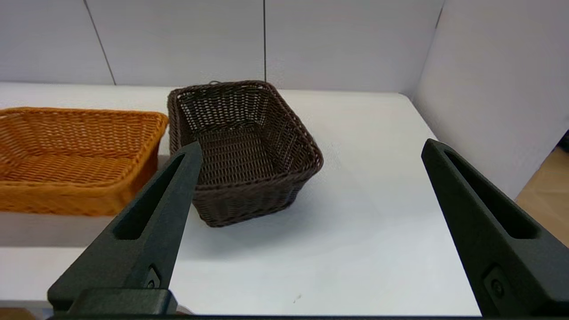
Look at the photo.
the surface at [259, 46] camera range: 706mm
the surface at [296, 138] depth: 433mm
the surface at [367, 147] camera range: 543mm
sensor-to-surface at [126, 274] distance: 66mm
